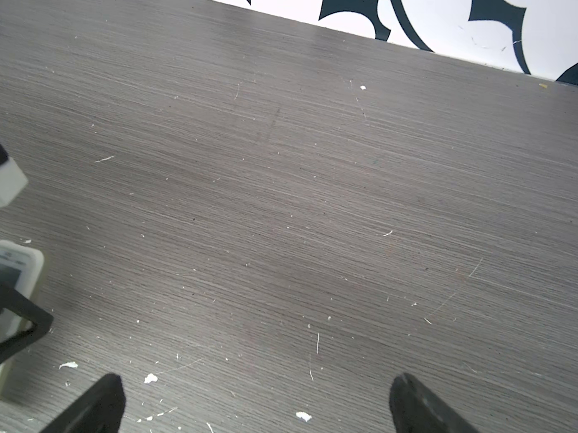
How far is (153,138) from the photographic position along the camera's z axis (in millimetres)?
343

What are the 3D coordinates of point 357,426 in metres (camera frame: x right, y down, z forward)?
(0.056, 0.167, 0.239)

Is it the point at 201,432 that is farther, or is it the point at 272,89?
the point at 272,89

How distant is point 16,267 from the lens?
19.0cm

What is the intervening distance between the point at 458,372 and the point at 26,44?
2.231 feet

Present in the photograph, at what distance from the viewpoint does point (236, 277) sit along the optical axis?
0.280 meters

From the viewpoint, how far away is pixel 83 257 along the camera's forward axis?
0.881 ft

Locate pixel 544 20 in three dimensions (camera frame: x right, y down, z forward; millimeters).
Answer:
(349, -253, 442)

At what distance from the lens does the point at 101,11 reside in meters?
0.442

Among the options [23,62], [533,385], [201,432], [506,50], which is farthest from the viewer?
[506,50]

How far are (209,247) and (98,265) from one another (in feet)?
0.374

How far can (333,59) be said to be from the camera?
441 mm

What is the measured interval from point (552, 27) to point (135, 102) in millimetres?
588

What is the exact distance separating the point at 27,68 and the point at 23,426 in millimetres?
431

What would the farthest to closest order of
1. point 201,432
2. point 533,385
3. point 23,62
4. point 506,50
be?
point 506,50
point 23,62
point 533,385
point 201,432

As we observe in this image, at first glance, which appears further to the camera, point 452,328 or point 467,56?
point 467,56

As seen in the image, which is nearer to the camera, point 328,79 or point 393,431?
point 393,431

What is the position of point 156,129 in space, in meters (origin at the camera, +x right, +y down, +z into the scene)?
(-0.173, -0.105, 0.349)

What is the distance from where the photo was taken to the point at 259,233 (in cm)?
30.3

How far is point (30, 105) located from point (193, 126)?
8.81 inches

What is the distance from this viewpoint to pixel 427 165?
14.59 inches

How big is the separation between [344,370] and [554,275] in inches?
9.71

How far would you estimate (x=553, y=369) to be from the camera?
0.282m
